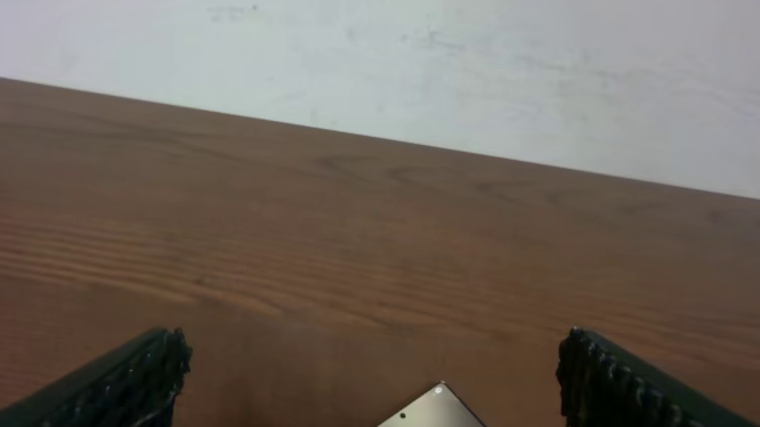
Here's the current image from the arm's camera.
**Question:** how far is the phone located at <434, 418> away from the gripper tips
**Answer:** 18.8 cm

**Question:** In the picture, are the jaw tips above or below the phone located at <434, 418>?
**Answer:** above

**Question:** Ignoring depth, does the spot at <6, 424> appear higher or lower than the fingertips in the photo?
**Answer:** lower

